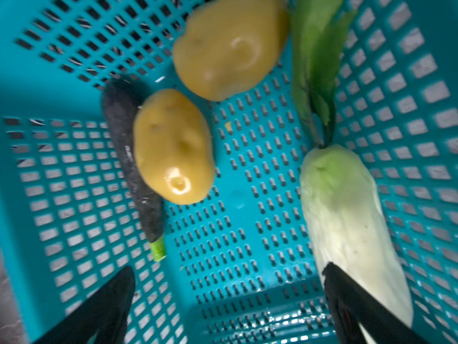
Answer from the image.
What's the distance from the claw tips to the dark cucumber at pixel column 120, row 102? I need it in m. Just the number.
0.161
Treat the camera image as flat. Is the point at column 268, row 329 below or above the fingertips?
below
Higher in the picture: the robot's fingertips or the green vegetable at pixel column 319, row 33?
the green vegetable at pixel column 319, row 33
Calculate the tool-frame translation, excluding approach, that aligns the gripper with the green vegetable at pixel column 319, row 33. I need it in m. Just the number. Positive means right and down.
0.047, -0.100
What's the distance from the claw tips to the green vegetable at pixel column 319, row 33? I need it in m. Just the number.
0.124
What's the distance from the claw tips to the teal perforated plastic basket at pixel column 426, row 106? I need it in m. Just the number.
0.112
